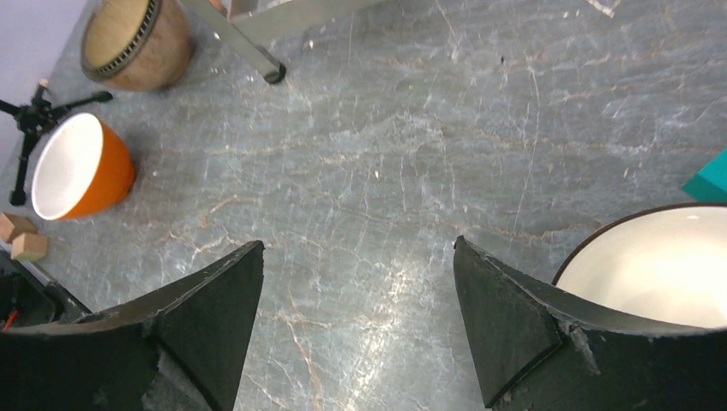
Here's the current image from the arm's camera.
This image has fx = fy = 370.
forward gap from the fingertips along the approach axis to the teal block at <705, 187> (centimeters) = 4
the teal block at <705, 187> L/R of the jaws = right
